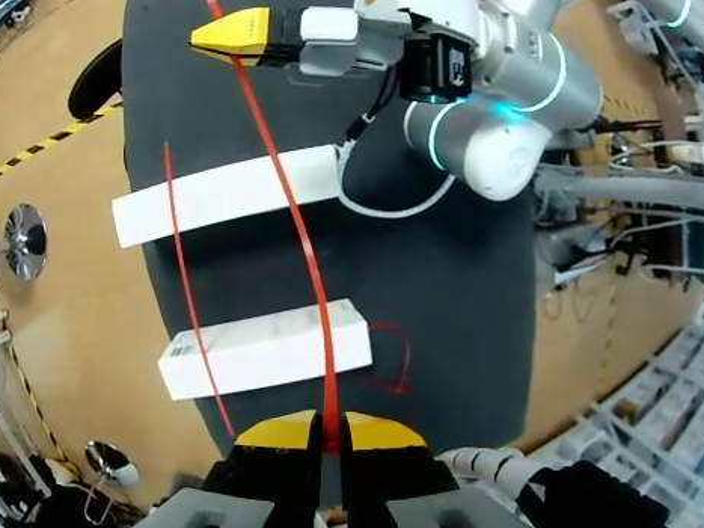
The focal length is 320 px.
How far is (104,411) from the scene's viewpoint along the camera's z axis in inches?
44.50

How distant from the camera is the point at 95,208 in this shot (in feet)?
3.314

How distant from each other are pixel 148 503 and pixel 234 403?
71.00 inches

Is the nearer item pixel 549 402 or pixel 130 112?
pixel 130 112

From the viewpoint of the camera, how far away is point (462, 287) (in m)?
0.543

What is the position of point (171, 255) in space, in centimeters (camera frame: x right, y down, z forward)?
(-27.3, -1.5, 43.0)

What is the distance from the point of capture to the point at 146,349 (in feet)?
3.760

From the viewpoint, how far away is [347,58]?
0.161 metres

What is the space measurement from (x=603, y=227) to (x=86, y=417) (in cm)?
270.6

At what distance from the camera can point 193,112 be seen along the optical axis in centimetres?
40.0

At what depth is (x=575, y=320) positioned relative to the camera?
1658 mm

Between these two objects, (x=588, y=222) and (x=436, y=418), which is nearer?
(x=436, y=418)

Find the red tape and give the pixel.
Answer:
(285, 192)

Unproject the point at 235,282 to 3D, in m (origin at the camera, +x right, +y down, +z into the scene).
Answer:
(-0.174, 0.028, 0.458)

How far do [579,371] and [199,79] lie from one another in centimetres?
255.2

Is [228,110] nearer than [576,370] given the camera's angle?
Yes

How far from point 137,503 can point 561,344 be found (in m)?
2.889

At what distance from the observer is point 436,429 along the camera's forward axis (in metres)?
0.587
